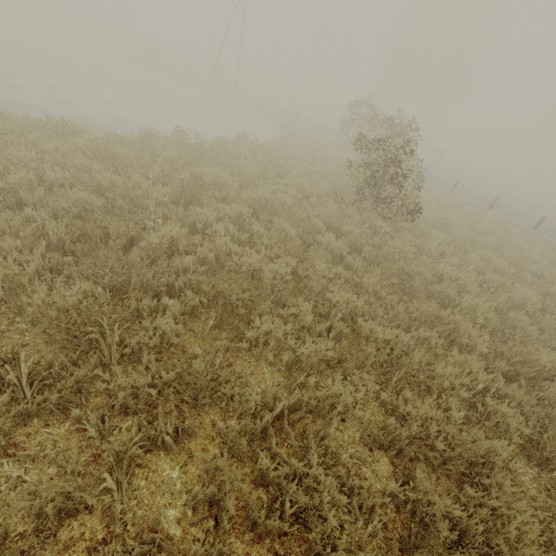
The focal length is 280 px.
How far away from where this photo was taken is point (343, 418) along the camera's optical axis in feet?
10.8

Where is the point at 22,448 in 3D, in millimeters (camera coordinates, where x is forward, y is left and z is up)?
(2279, 2098, -1400)

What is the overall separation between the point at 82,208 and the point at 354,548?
5.83 metres

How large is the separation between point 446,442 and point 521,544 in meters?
0.99

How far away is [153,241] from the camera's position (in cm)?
429

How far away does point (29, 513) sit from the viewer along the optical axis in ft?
6.57

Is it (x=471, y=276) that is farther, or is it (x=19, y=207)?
(x=471, y=276)

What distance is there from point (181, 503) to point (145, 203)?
4973 mm

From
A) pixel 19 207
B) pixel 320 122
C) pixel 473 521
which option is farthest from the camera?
pixel 320 122

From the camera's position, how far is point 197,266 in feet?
14.6

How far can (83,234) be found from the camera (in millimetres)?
4117

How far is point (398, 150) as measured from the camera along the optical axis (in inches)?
331

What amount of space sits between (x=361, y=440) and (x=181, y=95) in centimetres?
3108

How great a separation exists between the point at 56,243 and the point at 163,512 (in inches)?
150

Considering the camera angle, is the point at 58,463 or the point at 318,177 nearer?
the point at 58,463

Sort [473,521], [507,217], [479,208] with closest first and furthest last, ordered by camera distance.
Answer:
[473,521] < [479,208] < [507,217]

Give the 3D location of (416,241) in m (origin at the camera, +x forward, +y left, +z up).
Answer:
(7.65, -3.81, 1.02)

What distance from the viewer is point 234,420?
9.64ft

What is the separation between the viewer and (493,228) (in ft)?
37.9

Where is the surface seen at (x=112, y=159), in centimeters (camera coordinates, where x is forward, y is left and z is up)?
(715, 426, 305)

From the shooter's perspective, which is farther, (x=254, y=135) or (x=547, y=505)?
(x=254, y=135)

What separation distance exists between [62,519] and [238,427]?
146 cm
